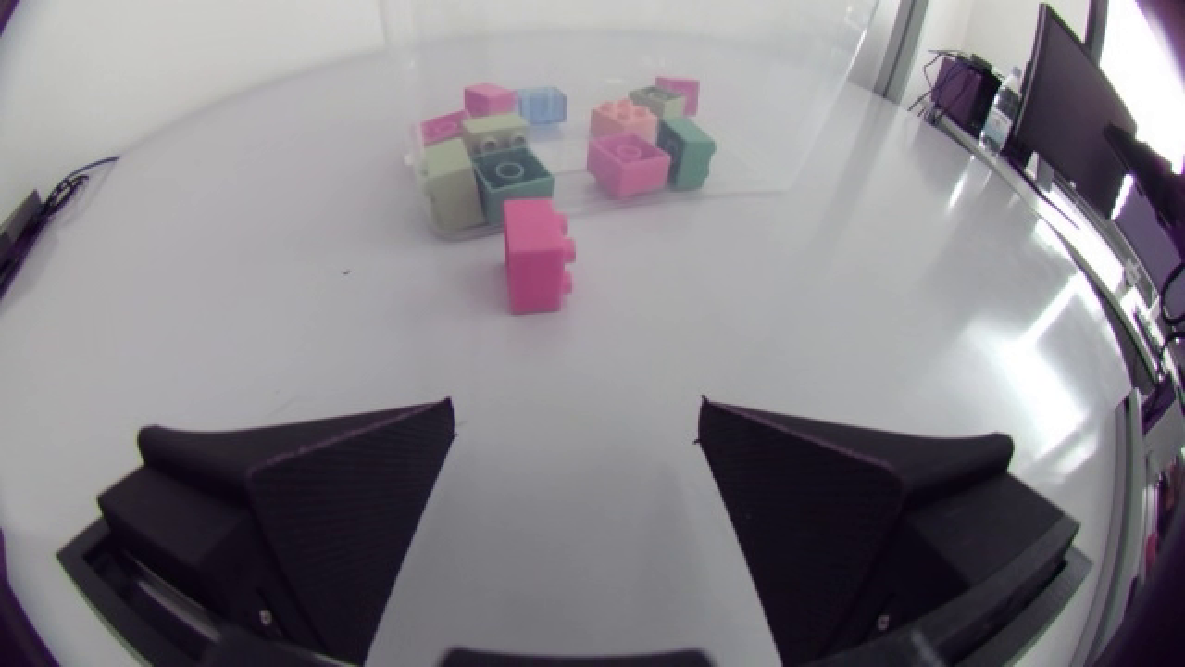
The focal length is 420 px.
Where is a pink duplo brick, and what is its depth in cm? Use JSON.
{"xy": [541, 249], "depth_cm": 14.0}
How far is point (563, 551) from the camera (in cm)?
10.4
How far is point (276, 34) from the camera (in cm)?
37.3
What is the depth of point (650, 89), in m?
0.161
